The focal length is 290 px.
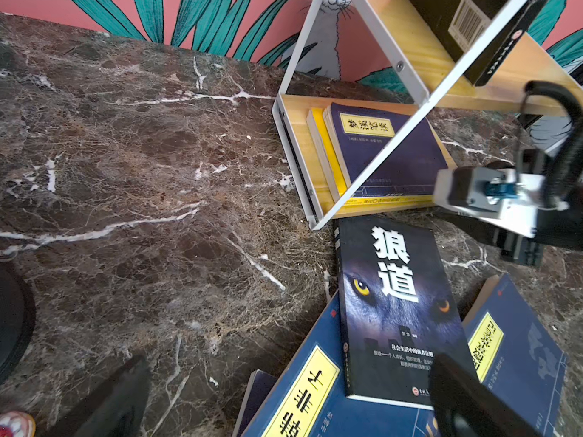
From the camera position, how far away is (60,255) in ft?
0.872

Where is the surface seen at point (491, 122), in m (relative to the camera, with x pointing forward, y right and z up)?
(0.701, 0.490, 0.221)

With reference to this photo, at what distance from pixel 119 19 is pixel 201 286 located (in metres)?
0.397

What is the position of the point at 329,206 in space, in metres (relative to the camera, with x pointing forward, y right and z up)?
(0.359, 0.047, 0.015)

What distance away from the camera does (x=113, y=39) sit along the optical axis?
0.410m

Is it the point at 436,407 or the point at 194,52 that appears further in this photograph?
the point at 194,52

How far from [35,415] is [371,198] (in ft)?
1.206

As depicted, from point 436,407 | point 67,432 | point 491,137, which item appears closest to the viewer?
point 67,432

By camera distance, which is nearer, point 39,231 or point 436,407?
point 436,407

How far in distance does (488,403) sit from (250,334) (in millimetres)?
246

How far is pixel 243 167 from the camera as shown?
0.385 metres

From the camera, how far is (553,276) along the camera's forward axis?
501 millimetres

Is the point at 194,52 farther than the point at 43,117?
Yes

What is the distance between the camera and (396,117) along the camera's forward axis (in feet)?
1.432

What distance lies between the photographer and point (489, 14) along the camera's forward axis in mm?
202

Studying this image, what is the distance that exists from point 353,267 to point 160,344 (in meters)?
0.214

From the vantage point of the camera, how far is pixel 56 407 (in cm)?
22.0

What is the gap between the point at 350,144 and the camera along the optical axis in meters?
0.381

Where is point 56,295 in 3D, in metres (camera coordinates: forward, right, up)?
(0.251, -0.206, -0.063)

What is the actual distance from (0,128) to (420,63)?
424mm

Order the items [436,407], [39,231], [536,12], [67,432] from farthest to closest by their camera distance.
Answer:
[39,231], [536,12], [436,407], [67,432]

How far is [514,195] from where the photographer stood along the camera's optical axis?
25.1 centimetres

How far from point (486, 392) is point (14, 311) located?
0.308 meters
